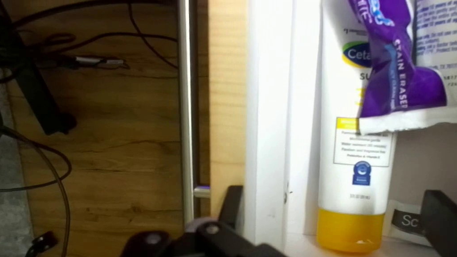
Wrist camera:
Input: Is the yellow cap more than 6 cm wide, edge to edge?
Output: nope
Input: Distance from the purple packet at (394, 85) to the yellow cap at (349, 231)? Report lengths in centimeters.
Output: 9.4 cm
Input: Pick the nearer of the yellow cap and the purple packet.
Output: the purple packet
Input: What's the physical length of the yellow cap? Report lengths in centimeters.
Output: 4.2 cm
